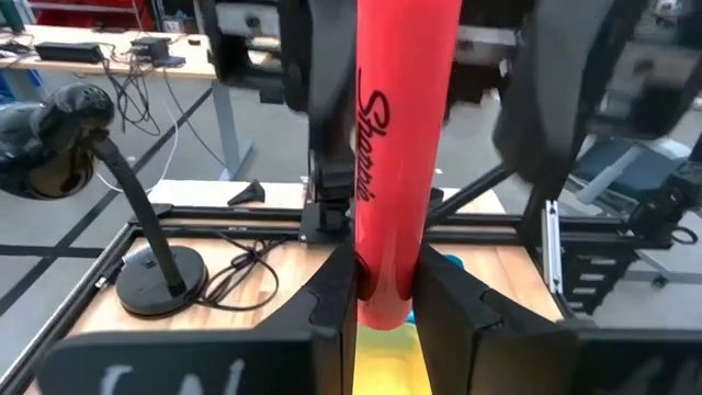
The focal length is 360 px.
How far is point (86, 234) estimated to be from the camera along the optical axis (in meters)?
1.886

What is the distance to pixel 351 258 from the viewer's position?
93 mm

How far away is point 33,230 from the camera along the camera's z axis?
1892 millimetres

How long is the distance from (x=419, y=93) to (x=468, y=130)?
10.722 feet

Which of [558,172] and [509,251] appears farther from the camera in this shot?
[509,251]

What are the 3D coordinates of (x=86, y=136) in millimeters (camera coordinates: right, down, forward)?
(-303, -73, 397)

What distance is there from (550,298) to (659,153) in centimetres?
112.3

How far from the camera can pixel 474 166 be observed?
8.579 ft

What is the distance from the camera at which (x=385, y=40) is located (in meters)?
0.060

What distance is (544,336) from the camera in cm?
4.2

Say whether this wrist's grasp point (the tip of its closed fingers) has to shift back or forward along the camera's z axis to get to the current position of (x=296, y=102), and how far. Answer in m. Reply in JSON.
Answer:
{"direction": "forward", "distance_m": 0.028}

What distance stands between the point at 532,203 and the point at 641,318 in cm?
142.6

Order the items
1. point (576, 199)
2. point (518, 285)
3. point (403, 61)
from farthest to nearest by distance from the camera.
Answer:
point (576, 199) → point (518, 285) → point (403, 61)

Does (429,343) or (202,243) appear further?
(202,243)

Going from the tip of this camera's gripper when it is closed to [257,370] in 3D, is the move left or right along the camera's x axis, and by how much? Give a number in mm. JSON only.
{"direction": "left", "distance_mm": 20}

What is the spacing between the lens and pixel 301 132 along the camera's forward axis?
290.2 centimetres

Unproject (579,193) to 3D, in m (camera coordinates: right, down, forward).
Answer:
(0.972, -0.031, 1.517)

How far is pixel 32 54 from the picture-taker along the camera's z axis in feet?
5.604

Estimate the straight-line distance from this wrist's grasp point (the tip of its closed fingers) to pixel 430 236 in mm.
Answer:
572

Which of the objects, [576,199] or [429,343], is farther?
[576,199]

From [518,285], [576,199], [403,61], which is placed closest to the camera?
[403,61]

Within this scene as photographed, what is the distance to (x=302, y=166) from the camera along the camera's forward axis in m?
2.495

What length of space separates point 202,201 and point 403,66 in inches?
29.31

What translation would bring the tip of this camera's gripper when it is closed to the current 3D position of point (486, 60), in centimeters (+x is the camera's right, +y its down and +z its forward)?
(3.9, -7.1, 2.1)

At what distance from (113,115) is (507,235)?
2.132 feet

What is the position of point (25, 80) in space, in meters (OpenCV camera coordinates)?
(-1.952, -0.715, 2.095)

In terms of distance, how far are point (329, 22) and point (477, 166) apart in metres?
2.687
